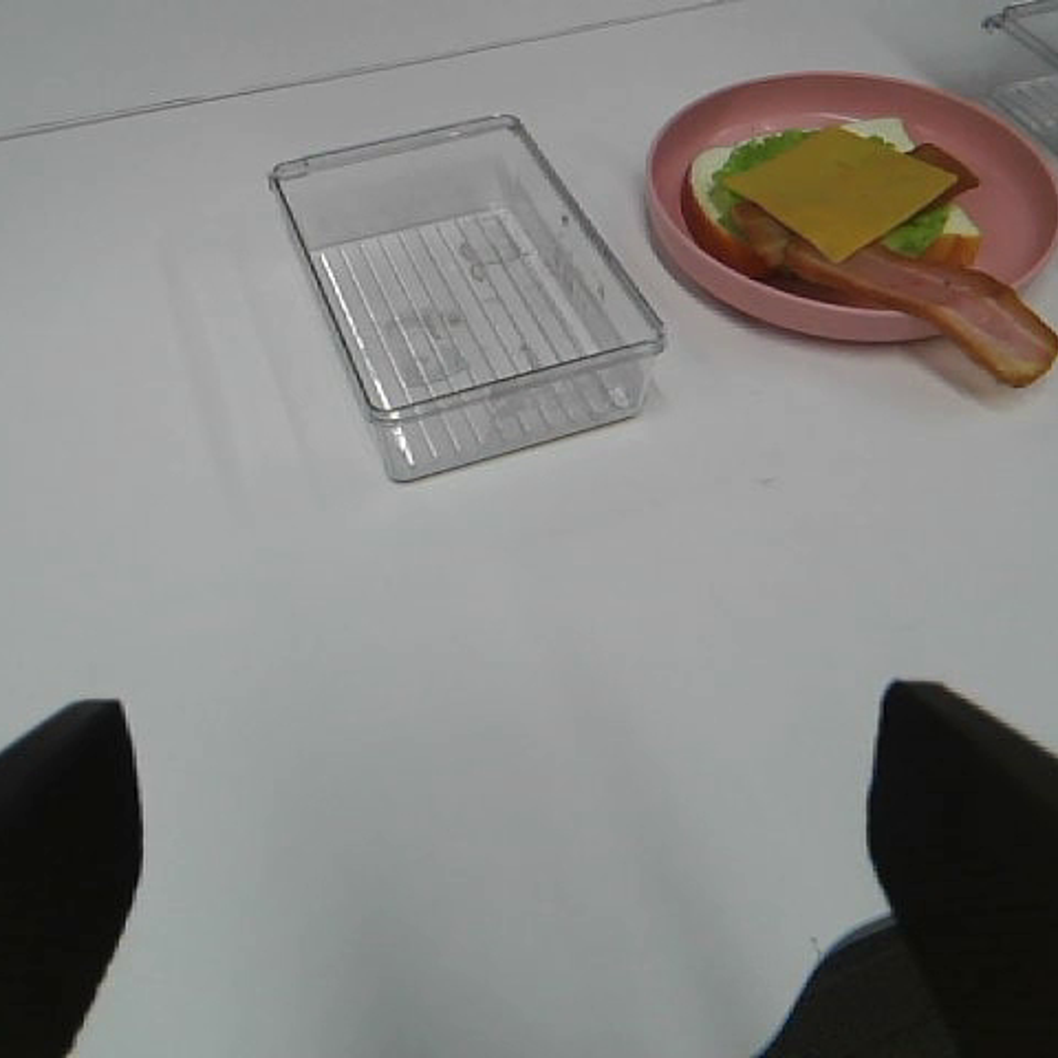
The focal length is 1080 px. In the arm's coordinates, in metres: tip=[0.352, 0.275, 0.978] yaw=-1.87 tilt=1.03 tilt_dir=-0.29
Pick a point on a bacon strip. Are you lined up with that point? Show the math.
Bacon strip: at (966, 303)
Where the gripper would land, going straight down: below the image
Offset right in the image ≈ 0.215 m
Offset up in the image ≈ 0.318 m
Image right, in the arm's axes = (cos(yaw), sin(yaw)) = (cos(-1.87), sin(-1.87)) = (-0.295, -0.956)
Image up, in the arm's axes = (-sin(yaw), cos(yaw)) = (0.956, -0.295)
Move = offset right × image right + offset up × image up = 0.215 × (-0.295, -0.956) + 0.318 × (0.956, -0.295) = (0.241, -0.299) m
Goal = tip + move = (0.352, 0.275) + (0.241, -0.299) = (0.593, -0.024) m
Distance to move = √(0.241² + (-0.299)²) = 0.384 m
Lined up (within 0.02 m)? 0.384 ≥ 0.02, so no
